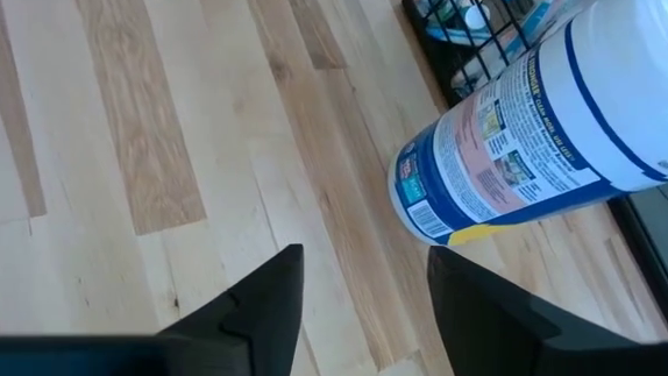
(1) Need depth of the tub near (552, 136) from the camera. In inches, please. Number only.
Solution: 8.1
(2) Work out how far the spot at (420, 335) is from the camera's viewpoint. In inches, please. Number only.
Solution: 12.1
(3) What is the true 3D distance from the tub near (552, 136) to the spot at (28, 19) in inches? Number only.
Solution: 13.6
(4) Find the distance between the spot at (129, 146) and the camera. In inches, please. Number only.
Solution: 10.2
